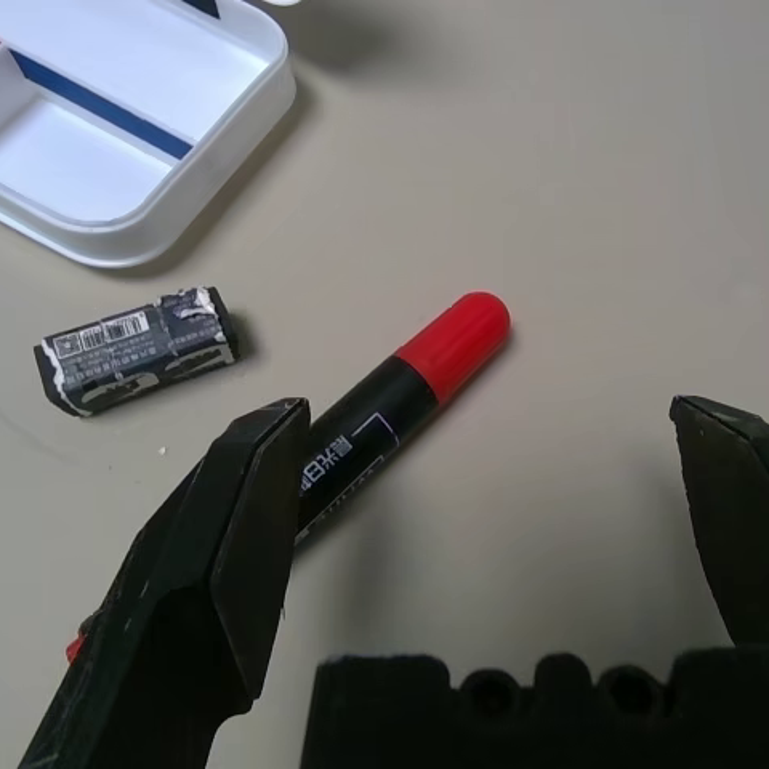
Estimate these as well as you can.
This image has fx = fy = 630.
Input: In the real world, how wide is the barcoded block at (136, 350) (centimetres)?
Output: 2.0 centimetres, roughly.
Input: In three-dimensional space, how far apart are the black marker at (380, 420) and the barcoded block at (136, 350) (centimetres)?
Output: Roughly 5.9 centimetres in a straight line.
